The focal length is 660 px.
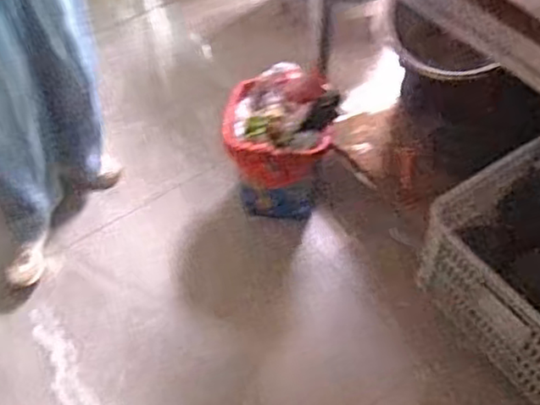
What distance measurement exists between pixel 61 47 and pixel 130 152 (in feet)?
1.691

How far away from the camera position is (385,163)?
1725mm

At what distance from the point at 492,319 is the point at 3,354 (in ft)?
3.511

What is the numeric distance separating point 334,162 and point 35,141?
72.6 cm

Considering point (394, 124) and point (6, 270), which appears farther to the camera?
point (394, 124)

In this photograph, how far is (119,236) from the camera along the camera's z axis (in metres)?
1.759

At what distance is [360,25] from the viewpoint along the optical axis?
1.921m

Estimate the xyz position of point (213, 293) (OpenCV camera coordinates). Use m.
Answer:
(-0.139, 0.224, 1.612)

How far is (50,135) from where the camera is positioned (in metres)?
1.581

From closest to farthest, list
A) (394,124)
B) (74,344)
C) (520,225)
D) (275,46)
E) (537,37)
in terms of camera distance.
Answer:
(537,37) → (520,225) → (74,344) → (394,124) → (275,46)

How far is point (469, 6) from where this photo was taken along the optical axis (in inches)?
44.32

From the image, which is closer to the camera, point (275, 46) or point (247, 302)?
point (247, 302)

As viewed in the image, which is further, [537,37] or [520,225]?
[520,225]

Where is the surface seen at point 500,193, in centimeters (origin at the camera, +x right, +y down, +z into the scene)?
(47.6, -1.8, 138.0)

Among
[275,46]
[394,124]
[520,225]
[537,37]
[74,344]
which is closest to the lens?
[537,37]

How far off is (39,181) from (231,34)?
3.662 ft

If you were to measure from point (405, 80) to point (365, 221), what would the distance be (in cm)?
41.3

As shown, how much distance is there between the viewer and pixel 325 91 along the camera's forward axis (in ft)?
5.462

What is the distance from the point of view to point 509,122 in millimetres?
1656

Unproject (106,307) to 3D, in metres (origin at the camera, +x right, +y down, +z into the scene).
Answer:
(-0.409, 0.264, 1.631)

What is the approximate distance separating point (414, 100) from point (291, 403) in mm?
869

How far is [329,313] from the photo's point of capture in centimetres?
158.6

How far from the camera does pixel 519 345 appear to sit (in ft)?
4.101
